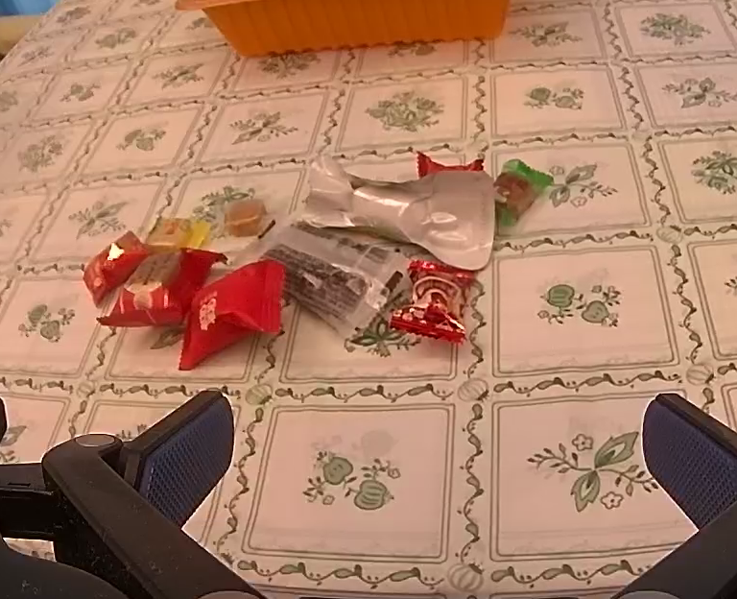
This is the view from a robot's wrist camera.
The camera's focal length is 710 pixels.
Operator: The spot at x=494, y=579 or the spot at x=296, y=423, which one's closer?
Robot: The spot at x=494, y=579.
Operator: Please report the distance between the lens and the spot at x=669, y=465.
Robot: About 0.12 m.
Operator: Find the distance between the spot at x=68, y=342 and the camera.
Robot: About 0.39 m.
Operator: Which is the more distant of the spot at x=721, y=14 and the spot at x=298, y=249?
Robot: The spot at x=721, y=14.
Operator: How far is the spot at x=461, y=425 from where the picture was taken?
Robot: About 0.31 m.
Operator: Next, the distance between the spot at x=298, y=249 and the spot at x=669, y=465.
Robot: About 0.28 m.
